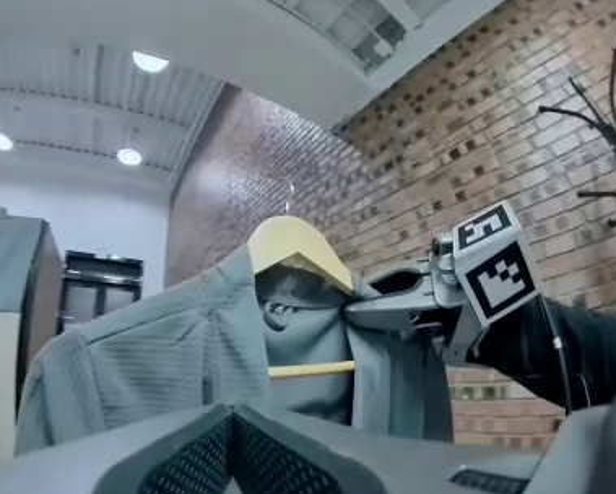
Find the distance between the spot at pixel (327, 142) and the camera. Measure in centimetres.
176.1
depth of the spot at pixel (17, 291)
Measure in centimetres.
70.9
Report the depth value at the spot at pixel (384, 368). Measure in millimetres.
257
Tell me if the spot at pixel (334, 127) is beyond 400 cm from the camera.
No.
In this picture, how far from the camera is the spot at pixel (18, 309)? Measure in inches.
27.2
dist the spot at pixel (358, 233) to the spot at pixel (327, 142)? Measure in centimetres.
76.3
